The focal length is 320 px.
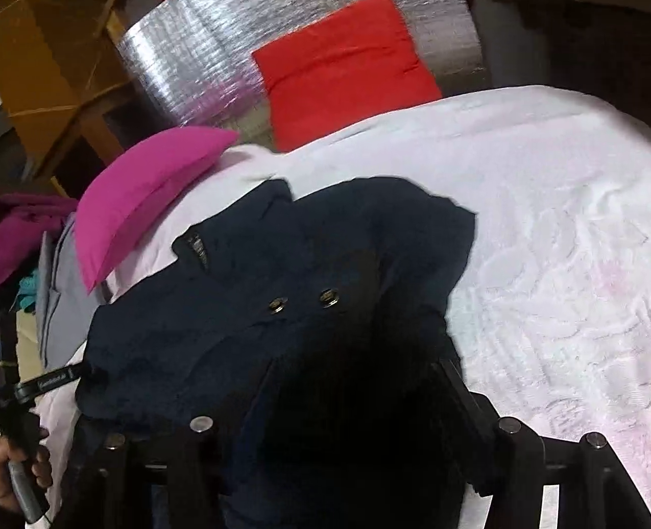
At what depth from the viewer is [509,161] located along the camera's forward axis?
30.1 cm

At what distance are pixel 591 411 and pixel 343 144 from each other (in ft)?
1.709

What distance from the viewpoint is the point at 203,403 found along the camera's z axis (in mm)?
200

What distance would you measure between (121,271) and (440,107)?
73.9 cm

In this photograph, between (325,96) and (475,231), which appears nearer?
(475,231)

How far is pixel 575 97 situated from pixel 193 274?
2.168 feet

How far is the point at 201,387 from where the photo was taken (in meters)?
0.211

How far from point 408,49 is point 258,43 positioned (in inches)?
17.01

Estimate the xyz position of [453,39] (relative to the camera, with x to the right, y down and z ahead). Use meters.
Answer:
(0.338, -0.636, 0.653)

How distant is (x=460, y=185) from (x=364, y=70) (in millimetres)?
481

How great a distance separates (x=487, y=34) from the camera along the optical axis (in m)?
0.623

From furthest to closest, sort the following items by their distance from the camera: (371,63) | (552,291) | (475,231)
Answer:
1. (371,63)
2. (475,231)
3. (552,291)

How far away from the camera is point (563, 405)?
0.420ft

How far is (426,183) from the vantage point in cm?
33.7

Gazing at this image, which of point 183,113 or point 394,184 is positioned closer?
point 394,184

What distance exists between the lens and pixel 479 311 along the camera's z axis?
0.660ft

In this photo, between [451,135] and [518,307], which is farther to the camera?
[451,135]

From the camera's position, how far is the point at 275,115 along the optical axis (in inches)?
28.22

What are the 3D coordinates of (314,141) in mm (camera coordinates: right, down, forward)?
(-25, -249, 603)

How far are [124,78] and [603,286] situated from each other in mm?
1260

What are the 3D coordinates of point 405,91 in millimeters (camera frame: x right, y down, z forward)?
(167, -384, 600)

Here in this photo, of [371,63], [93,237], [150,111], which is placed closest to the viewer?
[93,237]

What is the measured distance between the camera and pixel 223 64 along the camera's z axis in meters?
0.778
